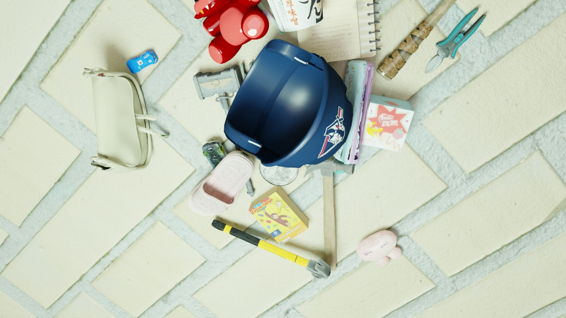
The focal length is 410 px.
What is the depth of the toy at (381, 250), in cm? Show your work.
Opposite edges: (356, 249), (401, 249)
Actual span ≈ 11.3 cm
Span in the image = 401 - 356 = 45 px
Distance = focal length * actual span / span in the image = 410 * 11.3 / 45 = 103.0 cm
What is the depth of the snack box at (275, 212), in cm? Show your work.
Opposite edges: (262, 194), (297, 235)
Actual span ≈ 13.3 cm
Span in the image = sqrt((297 - 262)^2 + (235 - 194)^2) = 54 px
Distance = focal length * actual span / span in the image = 410 * 13.3 / 54 = 101.0 cm
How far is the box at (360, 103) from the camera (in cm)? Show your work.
Opposite edges: (361, 60), (347, 164)
Actual span ≈ 21.8 cm
Span in the image = sqrt((361 - 347)^2 + (164 - 60)^2) = 105 px
Distance = focal length * actual span / span in the image = 410 * 21.8 / 105 = 85.1 cm
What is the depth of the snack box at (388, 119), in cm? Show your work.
Opposite edges: (393, 98), (383, 148)
Actual span ≈ 11.0 cm
Span in the image = sqrt((393 - 383)^2 + (148 - 98)^2) = 51 px
Distance = focal length * actual span / span in the image = 410 * 11.0 / 51 = 88.4 cm
